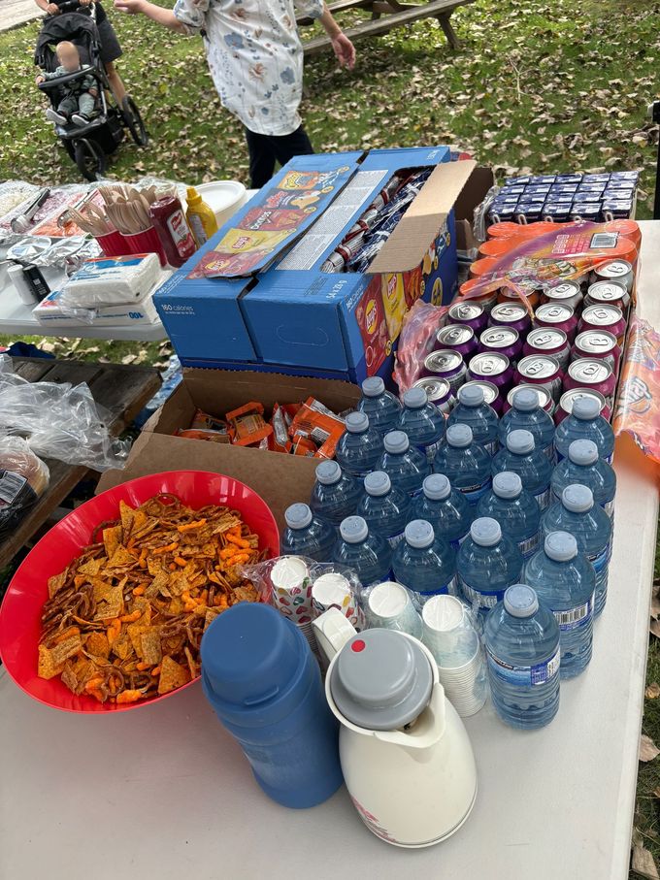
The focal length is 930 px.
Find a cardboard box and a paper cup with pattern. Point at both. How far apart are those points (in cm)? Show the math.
Cardboard box: pixel (312, 296), depth ≈ 151.5 cm
Paper cup with pattern: pixel (336, 598), depth ≈ 117.6 cm
Gap across the image ≈ 43.8 cm
Depth gap = 151.5 - 117.6 = 33.9 cm
Total distance = √(gap across the image² + depth gap²) = √(43.8² + 33.9²) = 55.4 cm
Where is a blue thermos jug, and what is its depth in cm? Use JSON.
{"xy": [273, 703], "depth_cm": 105.2}
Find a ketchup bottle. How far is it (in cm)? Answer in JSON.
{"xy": [173, 230], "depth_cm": 191.9}
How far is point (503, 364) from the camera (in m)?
1.493
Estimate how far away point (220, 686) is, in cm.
104.6
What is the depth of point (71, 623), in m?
1.347
